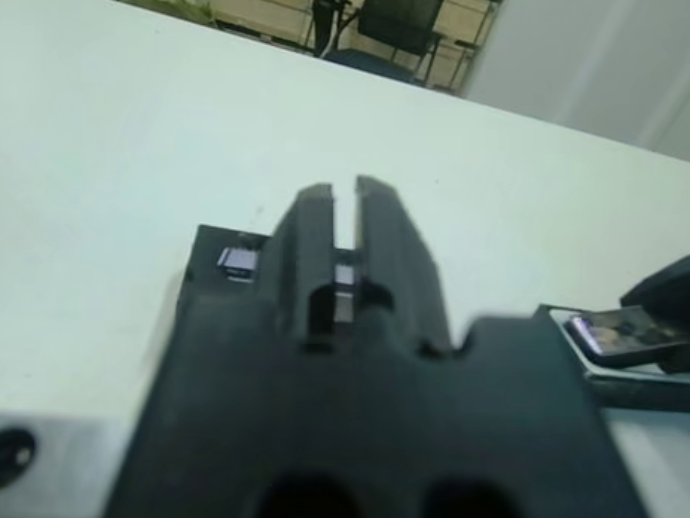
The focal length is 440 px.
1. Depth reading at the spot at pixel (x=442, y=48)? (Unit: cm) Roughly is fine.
289
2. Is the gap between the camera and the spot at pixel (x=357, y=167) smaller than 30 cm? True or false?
False
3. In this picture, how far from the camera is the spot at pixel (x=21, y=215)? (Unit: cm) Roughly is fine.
22
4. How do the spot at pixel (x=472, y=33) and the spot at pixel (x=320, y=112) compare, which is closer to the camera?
spot at pixel (x=320, y=112)
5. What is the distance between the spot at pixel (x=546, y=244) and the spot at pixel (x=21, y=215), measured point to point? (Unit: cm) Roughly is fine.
36
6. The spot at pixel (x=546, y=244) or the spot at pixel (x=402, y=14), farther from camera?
spot at pixel (x=402, y=14)
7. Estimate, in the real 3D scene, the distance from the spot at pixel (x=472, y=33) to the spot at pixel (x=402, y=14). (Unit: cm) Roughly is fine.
65
